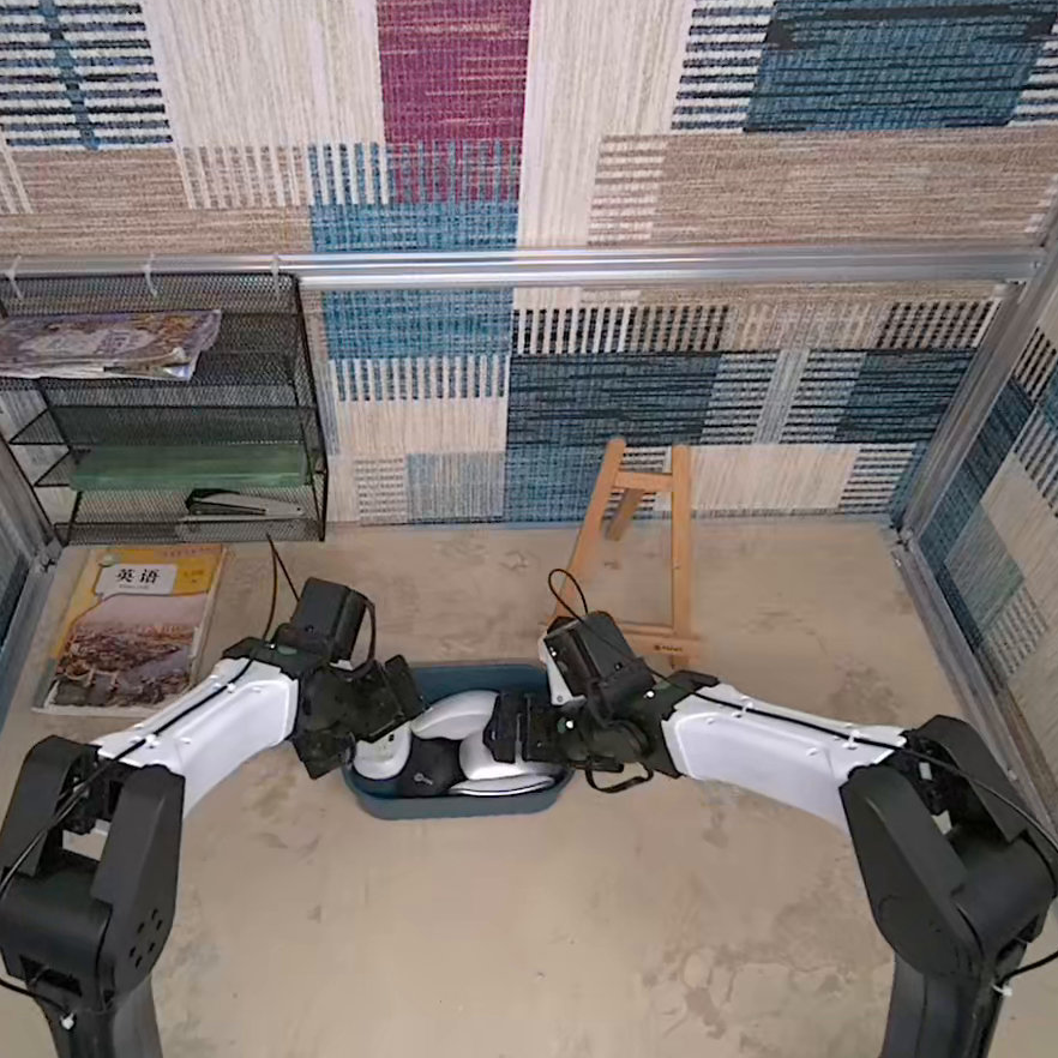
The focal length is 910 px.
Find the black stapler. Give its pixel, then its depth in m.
(205, 500), 1.105 m
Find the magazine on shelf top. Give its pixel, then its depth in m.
(61, 346), 0.884 m
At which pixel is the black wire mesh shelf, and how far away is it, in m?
(204, 455), 1.132 m
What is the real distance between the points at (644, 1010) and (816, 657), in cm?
47.3
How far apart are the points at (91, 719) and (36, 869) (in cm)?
57.0
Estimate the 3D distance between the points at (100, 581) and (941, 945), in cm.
99.8
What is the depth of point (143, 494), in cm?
120.3
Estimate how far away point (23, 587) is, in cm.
122.9
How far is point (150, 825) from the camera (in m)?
0.497
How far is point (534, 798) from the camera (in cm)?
93.1
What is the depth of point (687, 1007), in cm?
84.4
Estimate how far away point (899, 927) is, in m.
0.527
